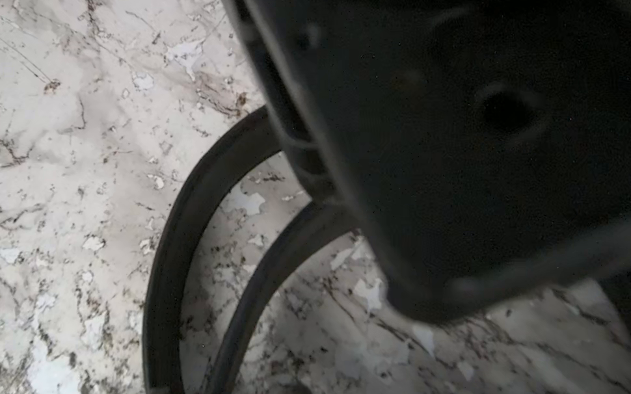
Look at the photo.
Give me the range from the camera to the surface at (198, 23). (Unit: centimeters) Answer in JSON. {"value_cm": 19}
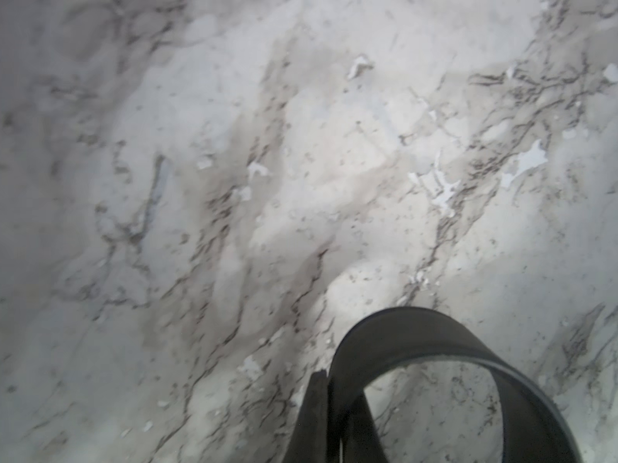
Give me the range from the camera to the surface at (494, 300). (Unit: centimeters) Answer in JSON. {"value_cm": 14}
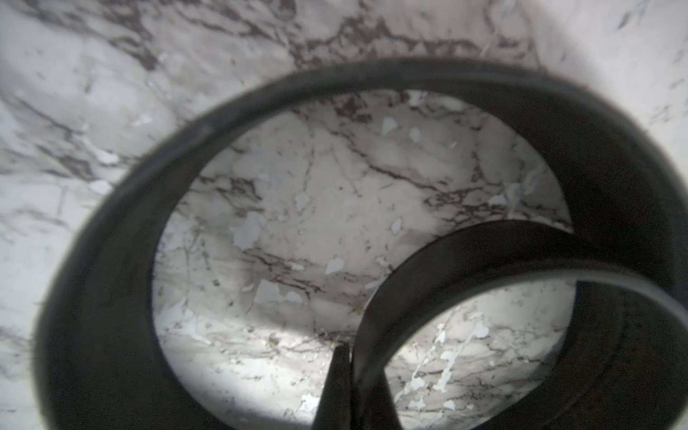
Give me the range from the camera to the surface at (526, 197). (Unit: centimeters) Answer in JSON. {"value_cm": 9}
